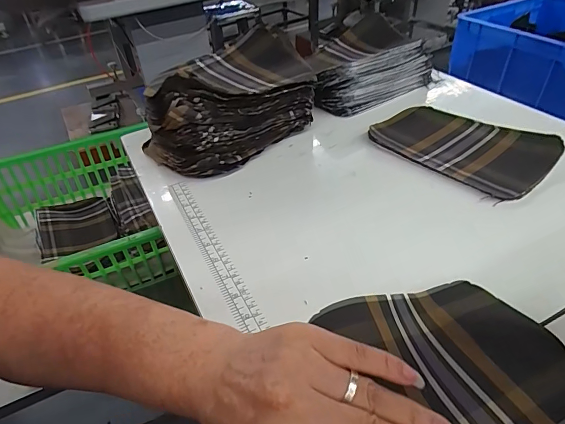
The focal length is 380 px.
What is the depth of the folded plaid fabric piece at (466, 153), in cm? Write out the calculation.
Edges: (368, 128), (552, 169)
Physical size: about 23.6 cm
Apparent size = sqrt((552 - 368)^2 + (169 - 128)^2) = 189 px
Distance from the camera = focal length * physical size / apparent size = 380 * 23.6 / 189 = 47.4 cm
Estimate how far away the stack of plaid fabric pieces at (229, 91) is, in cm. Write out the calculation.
Edges: (143, 151), (309, 65)
Physical size: about 24.8 cm
Apparent size = sqrt((309 - 143)^2 + (151 - 65)^2) = 187 px
Distance from the camera = focal length * physical size / apparent size = 380 * 24.8 / 187 = 50.4 cm
